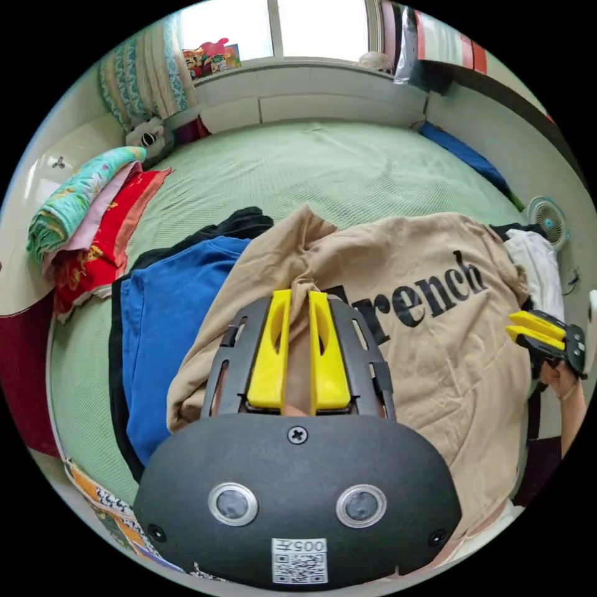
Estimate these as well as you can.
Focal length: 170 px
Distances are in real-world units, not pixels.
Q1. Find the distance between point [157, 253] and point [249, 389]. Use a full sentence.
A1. The real-world distance between point [157, 253] and point [249, 389] is approximately 26.8 cm.

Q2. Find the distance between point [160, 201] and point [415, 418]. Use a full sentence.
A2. The real-world distance between point [160, 201] and point [415, 418] is approximately 78.9 cm.

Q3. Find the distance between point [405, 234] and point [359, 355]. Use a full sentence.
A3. The real-world distance between point [405, 234] and point [359, 355] is approximately 27.1 cm.

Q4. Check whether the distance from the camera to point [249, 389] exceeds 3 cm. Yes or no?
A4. Yes.

